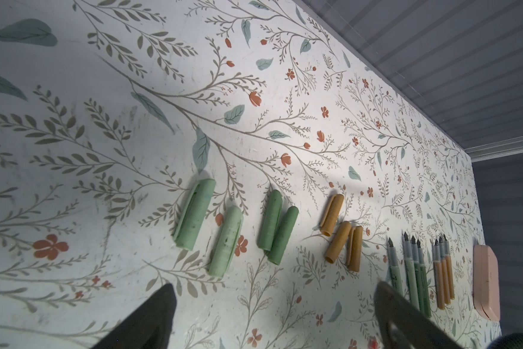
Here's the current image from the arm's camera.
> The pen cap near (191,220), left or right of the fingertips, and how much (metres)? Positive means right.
-0.066
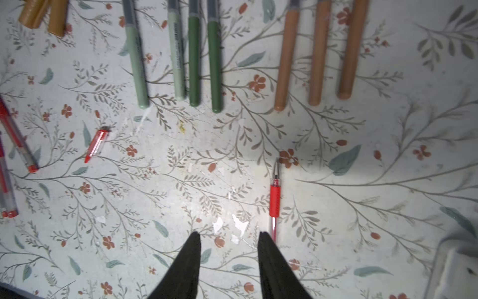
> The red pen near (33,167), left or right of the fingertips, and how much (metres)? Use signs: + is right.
-0.275
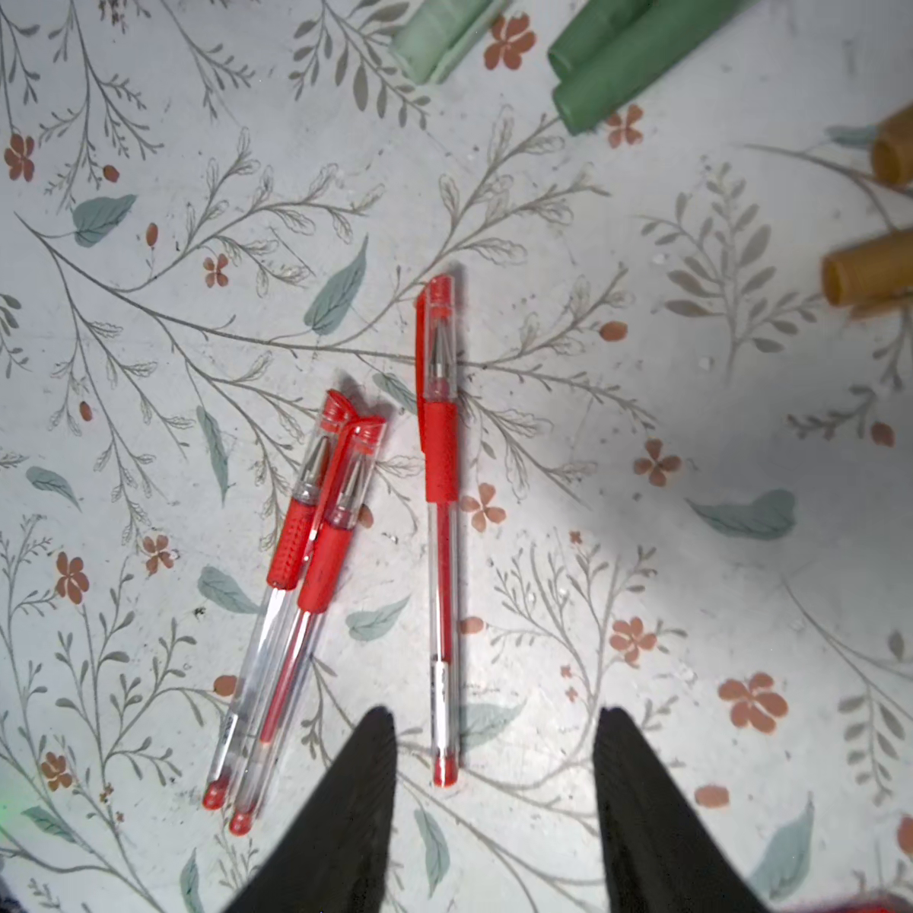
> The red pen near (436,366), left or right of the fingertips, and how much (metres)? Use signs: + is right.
-0.022
